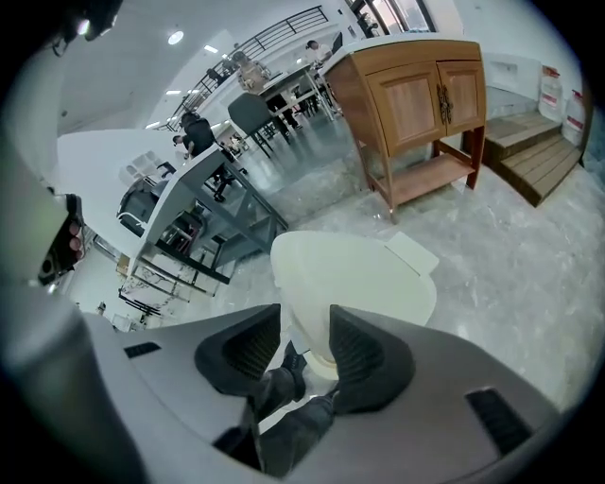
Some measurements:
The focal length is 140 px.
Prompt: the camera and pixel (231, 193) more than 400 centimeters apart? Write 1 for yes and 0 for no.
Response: 0

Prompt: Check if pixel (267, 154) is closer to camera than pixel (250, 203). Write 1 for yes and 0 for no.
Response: 0

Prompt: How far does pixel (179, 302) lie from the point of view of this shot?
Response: I'd say 155.9 centimeters.

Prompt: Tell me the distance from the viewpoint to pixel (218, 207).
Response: Somewhere near 59.3 centimeters.

